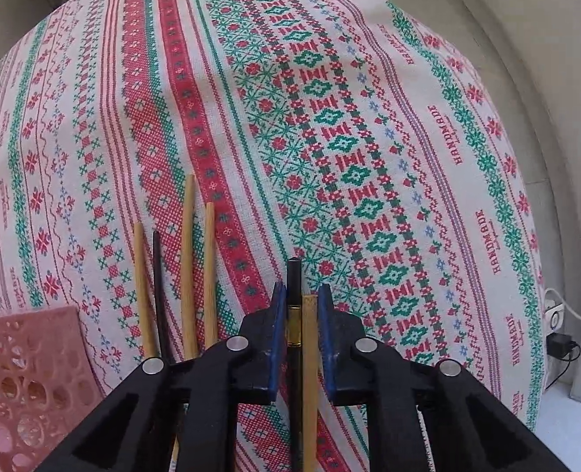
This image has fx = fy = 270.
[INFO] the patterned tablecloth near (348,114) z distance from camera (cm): 11.3
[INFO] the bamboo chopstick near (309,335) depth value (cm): 10.2
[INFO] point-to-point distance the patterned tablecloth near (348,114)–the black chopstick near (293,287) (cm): 7.9
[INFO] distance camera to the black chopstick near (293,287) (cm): 10.5
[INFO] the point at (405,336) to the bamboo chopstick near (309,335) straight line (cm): 4.4
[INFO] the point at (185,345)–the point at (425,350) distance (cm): 10.6
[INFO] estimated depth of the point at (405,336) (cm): 10.8
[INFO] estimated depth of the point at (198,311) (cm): 10.4
